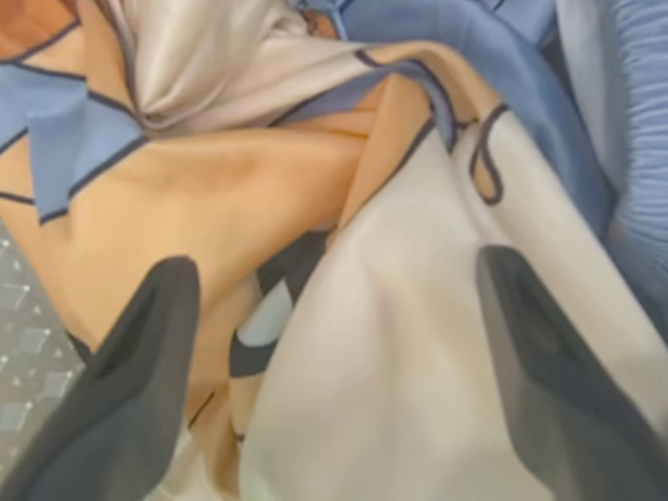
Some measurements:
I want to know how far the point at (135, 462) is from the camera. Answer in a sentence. The camera is separated from the point at (135, 462) by 8.1 centimetres.
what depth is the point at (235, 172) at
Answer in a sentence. The image puts the point at (235, 172) at a depth of 11.0 centimetres.
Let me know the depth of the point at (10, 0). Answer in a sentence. Along the camera's viewing axis, the point at (10, 0) is 11.0 centimetres out.
